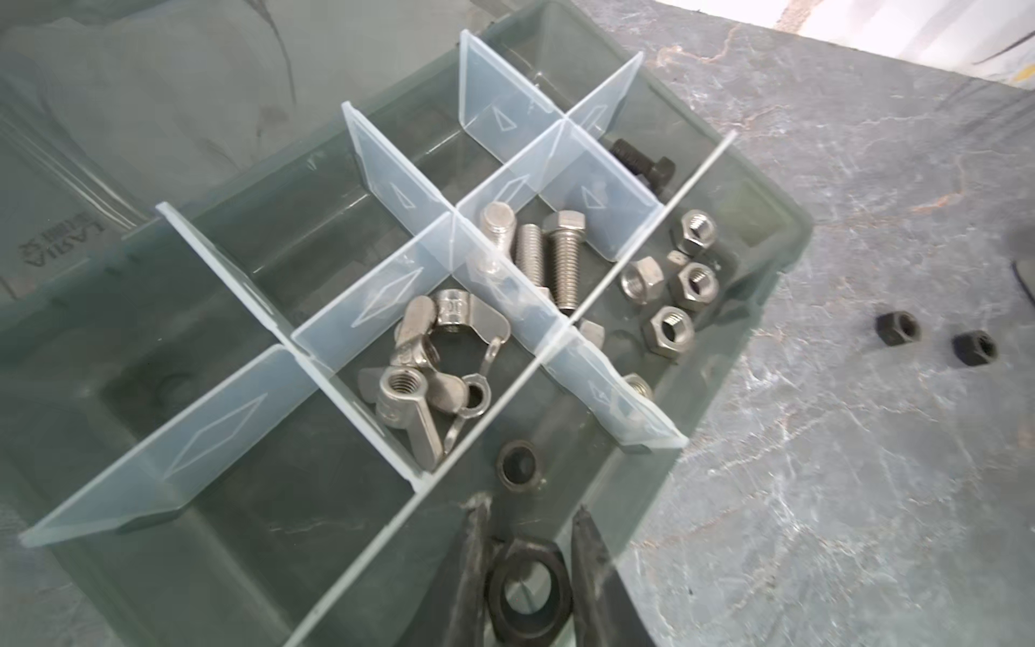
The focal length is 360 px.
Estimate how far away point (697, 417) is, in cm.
14.7
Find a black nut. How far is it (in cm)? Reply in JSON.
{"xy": [896, 324], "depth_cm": 23.8}
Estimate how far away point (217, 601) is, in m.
0.123
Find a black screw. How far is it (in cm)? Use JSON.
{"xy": [659, 171], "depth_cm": 21.5}
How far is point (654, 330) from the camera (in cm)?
19.6
